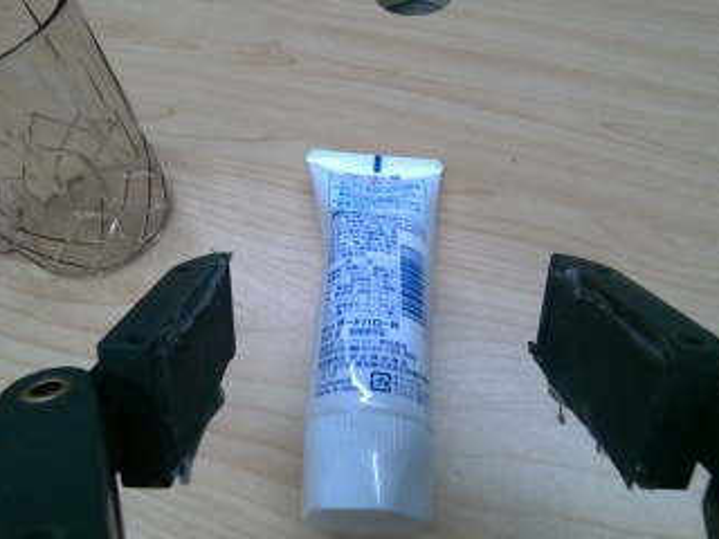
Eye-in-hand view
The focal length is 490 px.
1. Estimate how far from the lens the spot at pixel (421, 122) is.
25.4 cm
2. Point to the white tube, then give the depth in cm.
(374, 326), 15.2 cm
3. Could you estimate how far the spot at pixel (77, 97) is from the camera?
15.8 cm
